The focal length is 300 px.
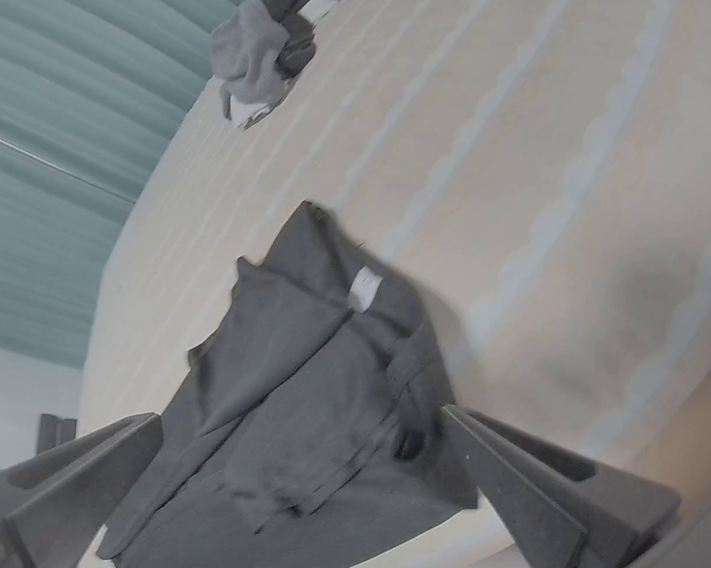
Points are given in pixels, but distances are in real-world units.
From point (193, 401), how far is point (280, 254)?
17.2 centimetres

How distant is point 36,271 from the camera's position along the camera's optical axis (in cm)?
127.1

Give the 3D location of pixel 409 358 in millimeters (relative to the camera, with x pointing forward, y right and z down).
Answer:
(157, 28, 38)

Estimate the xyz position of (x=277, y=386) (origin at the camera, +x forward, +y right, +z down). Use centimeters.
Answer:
(20.9, -5.4, 7.4)

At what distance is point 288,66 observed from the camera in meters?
0.37

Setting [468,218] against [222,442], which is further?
[222,442]

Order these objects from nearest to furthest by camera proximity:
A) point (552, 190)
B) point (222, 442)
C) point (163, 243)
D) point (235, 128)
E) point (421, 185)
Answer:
point (552, 190), point (421, 185), point (222, 442), point (235, 128), point (163, 243)

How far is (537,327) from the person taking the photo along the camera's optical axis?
132mm

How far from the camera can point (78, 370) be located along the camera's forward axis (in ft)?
6.01

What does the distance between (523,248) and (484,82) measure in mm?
128

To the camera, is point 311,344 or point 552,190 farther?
point 311,344

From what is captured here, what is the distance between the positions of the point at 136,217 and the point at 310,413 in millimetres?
1249

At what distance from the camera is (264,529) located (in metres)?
0.17

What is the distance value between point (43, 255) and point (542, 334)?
2294 millimetres

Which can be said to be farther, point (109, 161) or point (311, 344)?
point (109, 161)

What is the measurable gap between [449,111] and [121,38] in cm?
169.0

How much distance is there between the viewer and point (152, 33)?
953 millimetres

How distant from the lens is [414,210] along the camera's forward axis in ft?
0.64

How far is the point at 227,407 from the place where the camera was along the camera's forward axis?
0.22m

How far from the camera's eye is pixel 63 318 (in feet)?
5.10

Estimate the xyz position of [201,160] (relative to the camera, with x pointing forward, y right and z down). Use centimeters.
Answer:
(57.9, -33.4, -27.6)

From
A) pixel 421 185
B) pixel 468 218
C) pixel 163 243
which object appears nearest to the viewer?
pixel 468 218

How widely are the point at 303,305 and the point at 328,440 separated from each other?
92 millimetres
